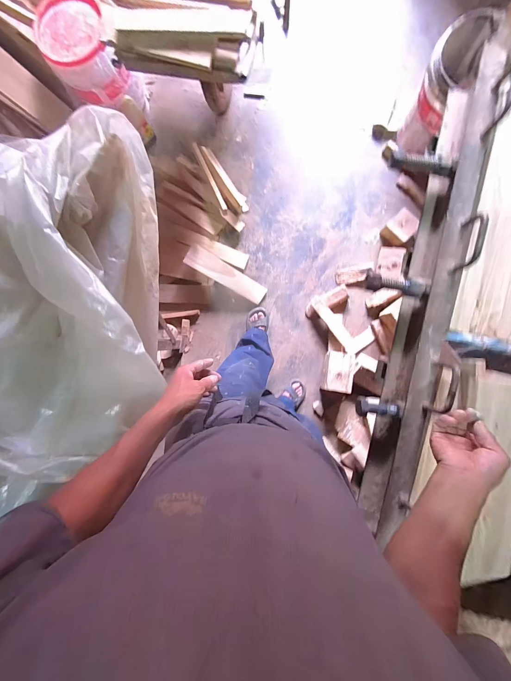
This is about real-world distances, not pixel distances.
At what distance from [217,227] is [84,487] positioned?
128.2 cm

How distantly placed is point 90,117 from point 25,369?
1.700 feet

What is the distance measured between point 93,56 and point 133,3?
0.275 metres

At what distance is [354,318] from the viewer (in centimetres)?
137.6

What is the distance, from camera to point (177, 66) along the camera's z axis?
3.056ft

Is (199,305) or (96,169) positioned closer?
(96,169)

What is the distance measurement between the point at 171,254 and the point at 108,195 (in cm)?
73.7

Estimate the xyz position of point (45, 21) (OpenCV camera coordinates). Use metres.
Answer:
(-0.840, -1.279, 1.059)

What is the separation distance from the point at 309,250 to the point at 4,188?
3.851 feet

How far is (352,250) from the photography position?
135.2cm

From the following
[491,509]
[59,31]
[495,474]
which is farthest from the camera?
[59,31]

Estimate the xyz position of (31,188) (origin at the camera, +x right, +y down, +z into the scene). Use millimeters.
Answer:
(-367, -249, 434)

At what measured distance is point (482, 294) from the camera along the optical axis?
646 millimetres

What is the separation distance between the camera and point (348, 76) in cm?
137.2

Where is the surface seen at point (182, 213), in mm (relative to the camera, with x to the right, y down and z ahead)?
(-375, -646, 1352)

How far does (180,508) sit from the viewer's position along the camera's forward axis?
22.1cm

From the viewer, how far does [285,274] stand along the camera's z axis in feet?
4.602

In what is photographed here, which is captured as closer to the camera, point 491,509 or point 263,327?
point 491,509

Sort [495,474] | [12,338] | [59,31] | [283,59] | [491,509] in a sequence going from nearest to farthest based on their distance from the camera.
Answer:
[495,474], [12,338], [491,509], [59,31], [283,59]

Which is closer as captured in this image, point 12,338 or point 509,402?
point 12,338

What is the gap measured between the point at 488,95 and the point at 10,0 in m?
1.795

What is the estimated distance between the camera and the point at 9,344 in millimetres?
535

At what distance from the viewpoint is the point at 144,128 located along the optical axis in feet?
4.288
